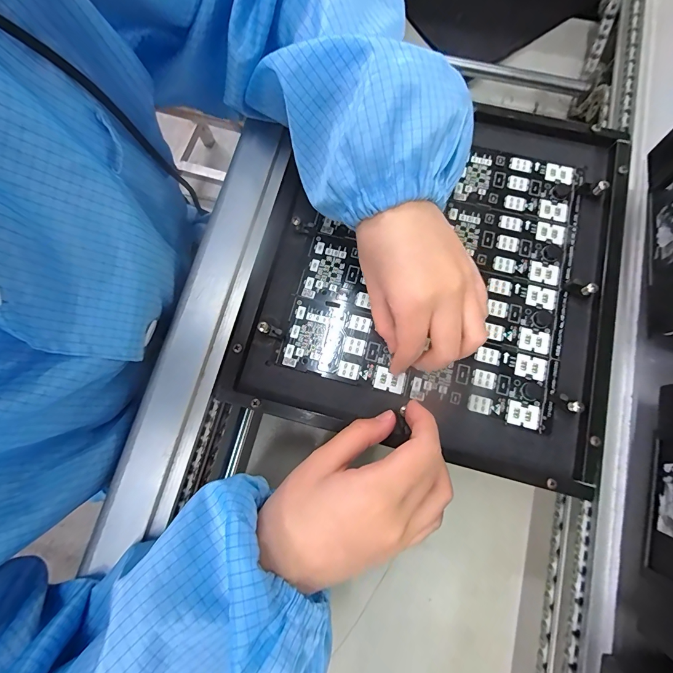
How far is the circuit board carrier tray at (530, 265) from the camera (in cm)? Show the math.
Edge pixels: (263, 237), (614, 331)
Real size ≈ 28.8 cm
Size in pixels = √((614 - 263)² + (331 - 237)²) = 363 px
Focal length ≈ 350 px
Depth = focal length · real size / size in pixels = 350 · 28.8 / 363 = 27.8 cm
